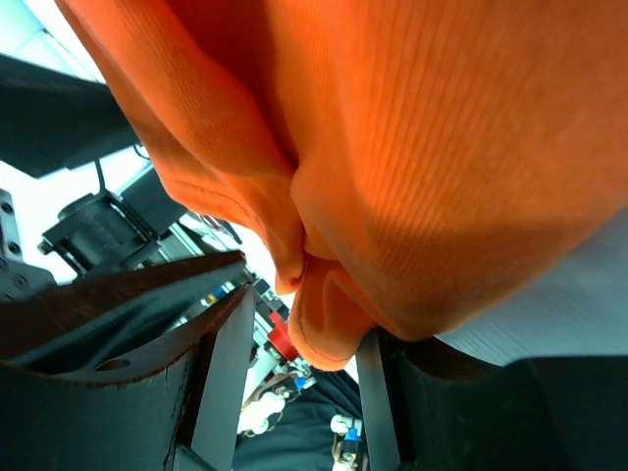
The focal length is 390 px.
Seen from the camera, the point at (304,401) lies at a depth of 111.6 cm.
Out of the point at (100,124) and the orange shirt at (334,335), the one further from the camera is the point at (100,124).
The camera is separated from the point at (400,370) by 6.7 cm.
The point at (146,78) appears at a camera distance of 9.6 cm.
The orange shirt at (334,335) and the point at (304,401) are 109.0 cm apart.
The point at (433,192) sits 7.0 cm from the camera.
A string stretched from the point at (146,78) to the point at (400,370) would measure 9.0 cm.
